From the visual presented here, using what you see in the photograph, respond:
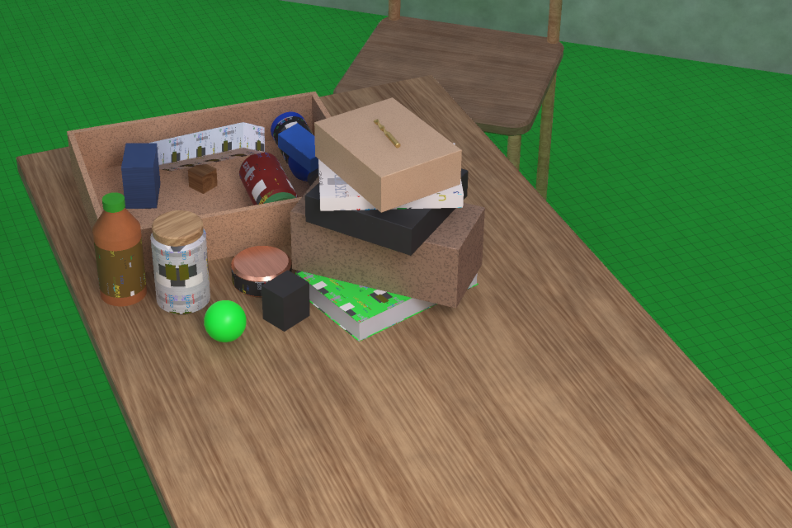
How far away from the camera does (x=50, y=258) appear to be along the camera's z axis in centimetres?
368.0

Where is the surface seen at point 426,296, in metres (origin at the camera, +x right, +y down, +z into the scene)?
(0.042, 0.044, 2.146)

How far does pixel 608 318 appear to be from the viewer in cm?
217.9

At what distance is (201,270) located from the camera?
2144mm

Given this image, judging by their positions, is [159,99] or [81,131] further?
[159,99]

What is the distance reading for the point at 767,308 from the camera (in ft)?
11.670

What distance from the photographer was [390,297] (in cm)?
215.8

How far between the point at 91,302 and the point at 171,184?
310mm

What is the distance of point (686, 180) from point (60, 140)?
5.321 feet

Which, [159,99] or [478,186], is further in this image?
[159,99]

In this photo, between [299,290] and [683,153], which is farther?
[683,153]

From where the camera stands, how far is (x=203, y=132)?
2367 mm

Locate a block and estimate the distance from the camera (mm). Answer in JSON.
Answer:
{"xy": [141, 176], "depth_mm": 2348}

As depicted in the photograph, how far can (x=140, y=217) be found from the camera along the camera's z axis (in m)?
2.363

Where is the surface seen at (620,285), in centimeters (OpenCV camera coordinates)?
(32.0, 3.0, 224.3)

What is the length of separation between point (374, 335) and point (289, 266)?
17.0cm

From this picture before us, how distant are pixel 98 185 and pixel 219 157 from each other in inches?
8.11

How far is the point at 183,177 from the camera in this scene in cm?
245.4
